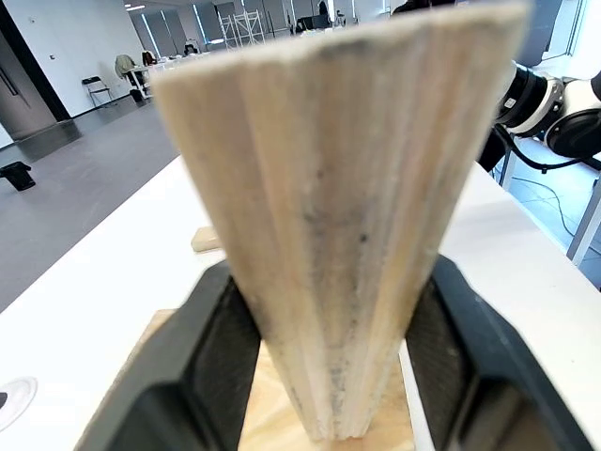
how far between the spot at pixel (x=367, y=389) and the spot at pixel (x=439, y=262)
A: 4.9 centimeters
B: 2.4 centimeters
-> A
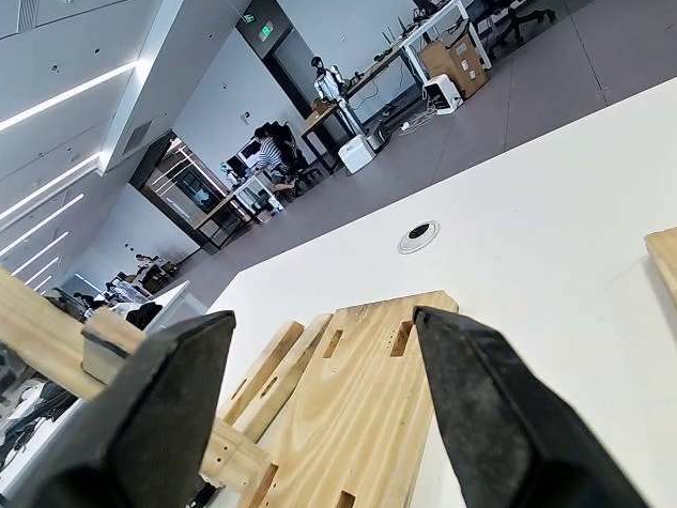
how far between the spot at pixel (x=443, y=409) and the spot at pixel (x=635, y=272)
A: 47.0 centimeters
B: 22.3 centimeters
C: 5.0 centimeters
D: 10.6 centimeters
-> B
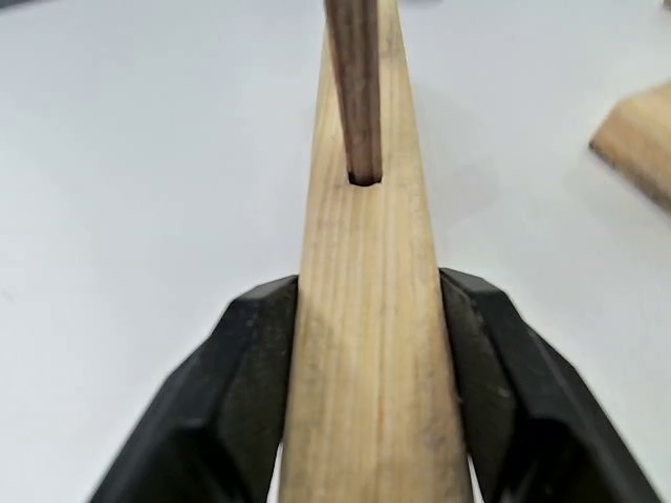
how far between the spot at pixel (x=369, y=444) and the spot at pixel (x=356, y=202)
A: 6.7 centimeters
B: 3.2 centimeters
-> A
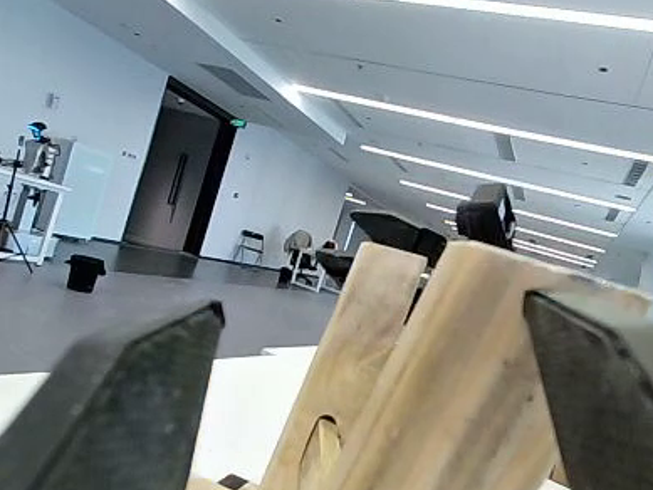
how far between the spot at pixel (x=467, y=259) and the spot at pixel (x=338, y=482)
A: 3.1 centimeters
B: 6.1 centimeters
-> B
